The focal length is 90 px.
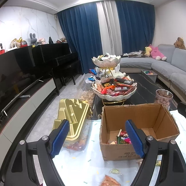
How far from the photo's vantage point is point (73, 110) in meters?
0.322

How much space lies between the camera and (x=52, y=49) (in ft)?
5.556

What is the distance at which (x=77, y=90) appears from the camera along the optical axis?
0.493 m

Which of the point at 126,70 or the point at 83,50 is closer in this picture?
the point at 126,70

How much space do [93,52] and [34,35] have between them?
1.668m

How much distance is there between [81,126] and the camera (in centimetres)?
30.3

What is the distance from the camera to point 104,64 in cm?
51.1

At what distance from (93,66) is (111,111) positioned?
2.380 meters

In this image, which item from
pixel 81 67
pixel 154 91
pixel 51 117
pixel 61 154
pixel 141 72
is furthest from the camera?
pixel 81 67

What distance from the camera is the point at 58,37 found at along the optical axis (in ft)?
7.503

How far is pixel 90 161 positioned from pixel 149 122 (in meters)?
0.289

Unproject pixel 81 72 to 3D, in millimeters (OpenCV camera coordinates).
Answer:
(-371, -652, 2652)

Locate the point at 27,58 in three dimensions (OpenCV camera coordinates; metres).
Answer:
(-1.174, -0.624, 1.163)

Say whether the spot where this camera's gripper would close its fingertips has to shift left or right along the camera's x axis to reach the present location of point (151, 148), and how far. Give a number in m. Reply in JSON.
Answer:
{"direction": "right", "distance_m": 0.045}

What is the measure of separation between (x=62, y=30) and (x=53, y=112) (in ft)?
8.140

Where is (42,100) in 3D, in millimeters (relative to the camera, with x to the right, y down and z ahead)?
(-812, 107, 1256)

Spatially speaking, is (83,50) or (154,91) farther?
(83,50)

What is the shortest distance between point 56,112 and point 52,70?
0.824m

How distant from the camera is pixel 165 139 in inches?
5.58

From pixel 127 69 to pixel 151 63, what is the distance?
1.945ft

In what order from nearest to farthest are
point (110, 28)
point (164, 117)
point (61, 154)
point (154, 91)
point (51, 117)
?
point (164, 117), point (61, 154), point (154, 91), point (51, 117), point (110, 28)

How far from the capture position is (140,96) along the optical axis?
0.565m

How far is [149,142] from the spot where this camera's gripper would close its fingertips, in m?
0.083

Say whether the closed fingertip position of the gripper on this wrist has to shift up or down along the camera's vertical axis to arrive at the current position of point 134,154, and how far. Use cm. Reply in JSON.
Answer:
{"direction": "down", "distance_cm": 14.2}

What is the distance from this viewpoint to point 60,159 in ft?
0.885

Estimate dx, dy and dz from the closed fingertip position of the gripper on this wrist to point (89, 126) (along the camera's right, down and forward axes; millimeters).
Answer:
(-25, 115, 269)

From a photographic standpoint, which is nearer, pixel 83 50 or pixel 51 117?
pixel 51 117
